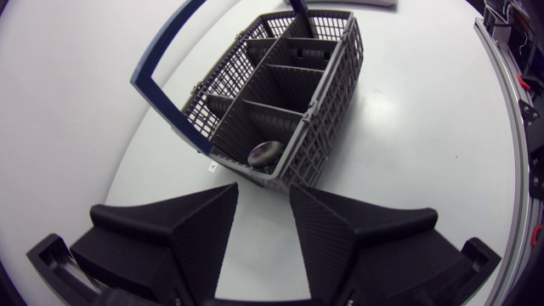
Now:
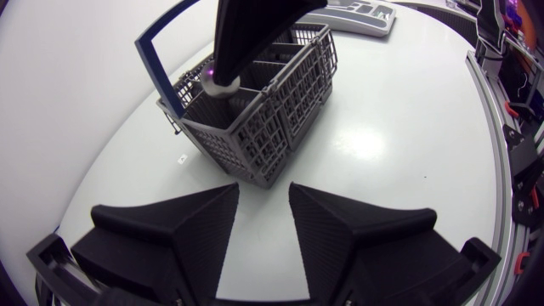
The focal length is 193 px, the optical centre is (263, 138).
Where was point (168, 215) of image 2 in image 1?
on the gripper
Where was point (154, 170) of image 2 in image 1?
[182, 179]
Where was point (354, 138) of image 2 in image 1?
[385, 123]
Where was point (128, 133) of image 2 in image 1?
[143, 142]
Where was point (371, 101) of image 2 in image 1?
[395, 81]
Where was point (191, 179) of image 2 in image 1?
hidden
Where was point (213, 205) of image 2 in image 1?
on the gripper
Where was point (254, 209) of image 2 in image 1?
hidden
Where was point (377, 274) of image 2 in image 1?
on the gripper
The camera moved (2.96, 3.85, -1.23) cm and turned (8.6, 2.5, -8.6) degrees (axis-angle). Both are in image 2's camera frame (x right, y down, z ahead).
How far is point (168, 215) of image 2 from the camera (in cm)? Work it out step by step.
Same point in image 1: it moves with the camera, so can't triangulate
Depth ≈ 4.7 cm
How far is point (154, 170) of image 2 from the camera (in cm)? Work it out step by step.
Same point in image 1: (182, 179)
Lens distortion: too large to triangulate
Depth ≈ 31.9 cm
